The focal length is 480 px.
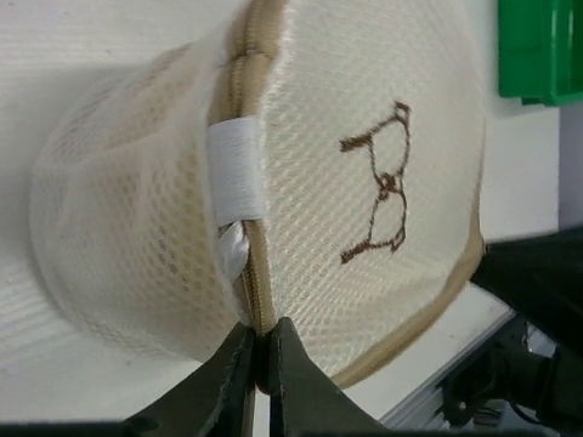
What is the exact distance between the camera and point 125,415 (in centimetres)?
26.4

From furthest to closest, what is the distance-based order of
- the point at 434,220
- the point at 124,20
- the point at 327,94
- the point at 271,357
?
the point at 124,20
the point at 434,220
the point at 327,94
the point at 271,357

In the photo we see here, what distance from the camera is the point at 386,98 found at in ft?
0.547

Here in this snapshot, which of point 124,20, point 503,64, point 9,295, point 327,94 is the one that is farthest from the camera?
point 503,64

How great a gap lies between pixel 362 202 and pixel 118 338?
6.53 inches

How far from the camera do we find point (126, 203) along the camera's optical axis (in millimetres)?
164

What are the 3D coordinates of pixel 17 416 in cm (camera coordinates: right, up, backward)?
(-13.4, -9.7, -22.6)

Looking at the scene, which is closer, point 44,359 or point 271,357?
point 271,357

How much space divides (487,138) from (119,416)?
0.459m

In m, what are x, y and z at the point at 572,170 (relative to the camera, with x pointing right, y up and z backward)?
(0.429, 0.073, -0.714)

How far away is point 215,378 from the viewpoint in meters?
0.091

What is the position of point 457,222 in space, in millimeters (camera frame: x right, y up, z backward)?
(74, -2, -211)

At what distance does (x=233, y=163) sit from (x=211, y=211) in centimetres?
1.5

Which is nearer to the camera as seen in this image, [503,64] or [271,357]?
[271,357]

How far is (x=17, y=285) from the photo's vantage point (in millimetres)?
223

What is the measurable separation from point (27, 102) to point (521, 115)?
0.550 meters

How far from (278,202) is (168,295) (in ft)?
0.163

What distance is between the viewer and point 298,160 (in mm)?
142

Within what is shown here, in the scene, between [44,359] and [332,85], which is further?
[44,359]

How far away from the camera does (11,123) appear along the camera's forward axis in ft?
0.712

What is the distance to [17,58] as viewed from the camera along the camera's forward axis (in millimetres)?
217

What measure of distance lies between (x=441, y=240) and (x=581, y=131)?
62.8cm

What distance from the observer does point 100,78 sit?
0.794 feet
